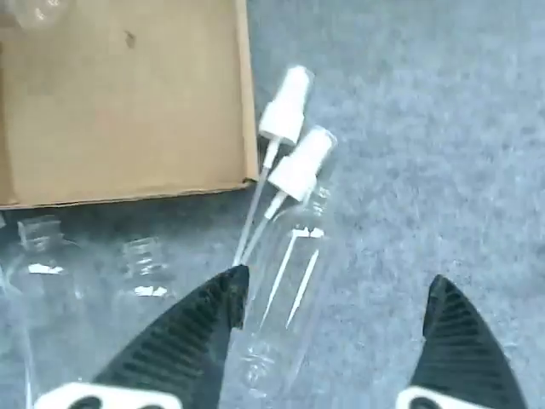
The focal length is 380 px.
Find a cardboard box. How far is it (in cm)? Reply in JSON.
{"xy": [129, 98], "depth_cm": 22.4}
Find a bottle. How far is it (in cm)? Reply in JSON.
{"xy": [294, 257], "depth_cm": 22.4}
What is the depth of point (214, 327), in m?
0.099
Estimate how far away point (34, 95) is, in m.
0.223
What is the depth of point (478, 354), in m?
0.087
